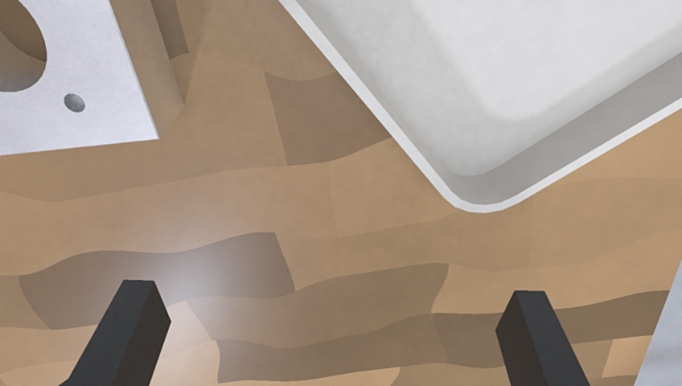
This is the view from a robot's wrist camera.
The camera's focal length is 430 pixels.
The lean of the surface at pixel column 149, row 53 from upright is 0 degrees.
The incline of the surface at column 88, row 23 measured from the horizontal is 0 degrees.
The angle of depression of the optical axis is 56 degrees.
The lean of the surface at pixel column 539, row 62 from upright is 90 degrees.
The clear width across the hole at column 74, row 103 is 0.7 centimetres.
